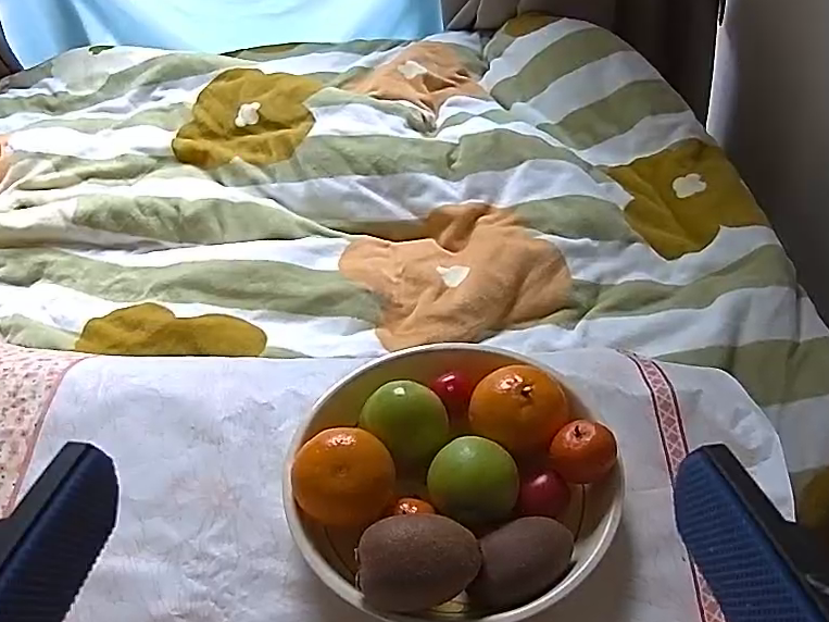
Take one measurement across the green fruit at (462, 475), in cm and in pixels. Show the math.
Real span ≈ 5.0 cm
Endpoints: (431, 464), (516, 496)
Span in the image = sqrt((516 - 431)^2 + (496 - 464)^2) = 91 px
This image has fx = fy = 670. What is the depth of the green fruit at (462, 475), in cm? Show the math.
Depth = focal length * real span / span in the image = 670 * 5.0 / 91 = 36.8 cm
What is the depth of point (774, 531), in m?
0.08
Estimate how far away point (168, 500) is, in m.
0.40
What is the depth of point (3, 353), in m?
0.52
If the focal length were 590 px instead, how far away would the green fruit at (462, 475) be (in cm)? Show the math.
Depth = focal length * real span / span in the image = 590 * 5.0 / 91 = 32.4 cm
